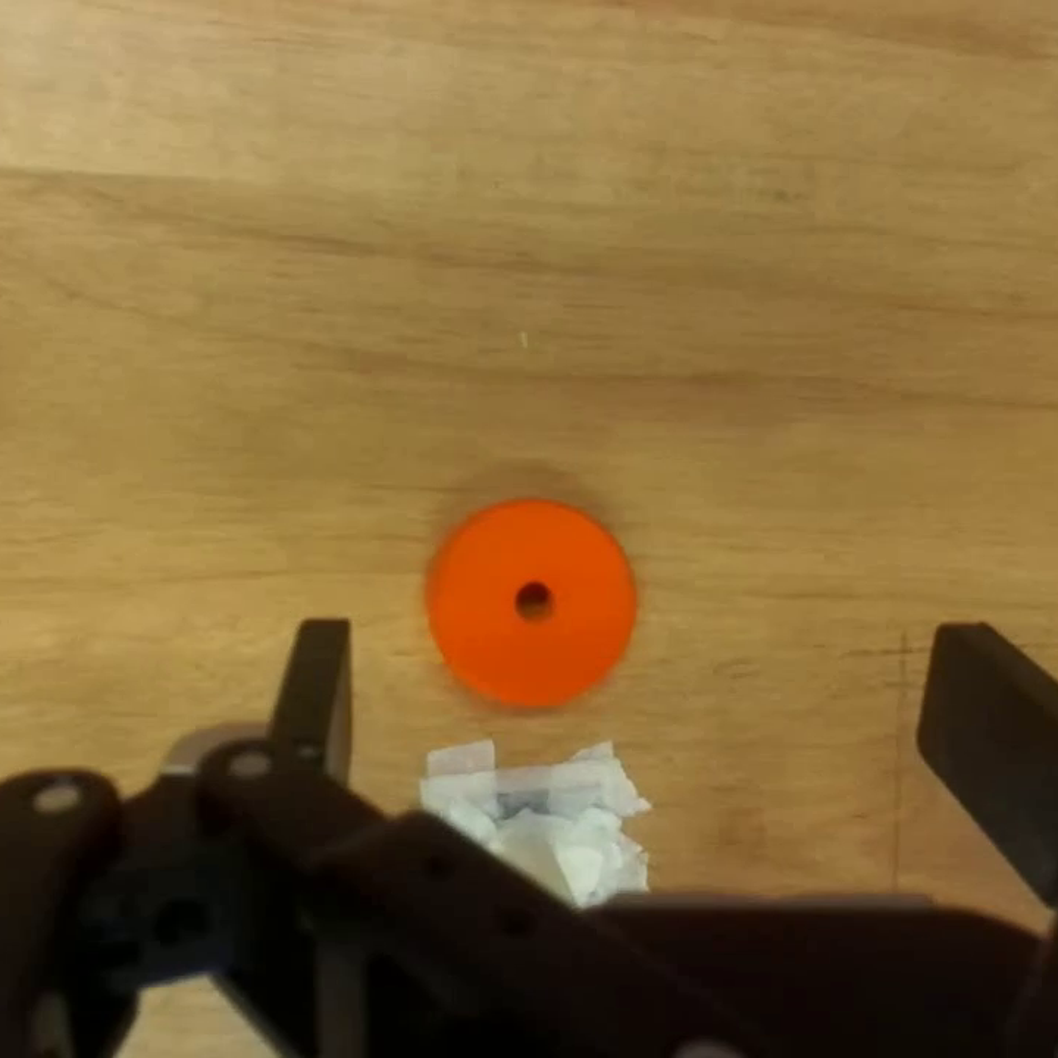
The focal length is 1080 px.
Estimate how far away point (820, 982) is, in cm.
8.7
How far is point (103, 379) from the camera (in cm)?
18.8
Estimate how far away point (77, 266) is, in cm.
18.7
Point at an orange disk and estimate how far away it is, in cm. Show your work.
Location: (531, 604)
Endpoints: (485, 509), (578, 694)
Apparent size = √((578 − 485)² + (694 − 509)²) = 207 px
Physical size ≈ 3.7 cm
Depth = focal length × physical size / apparent size = 1080 × 3.7 / 207 = 19.3 cm
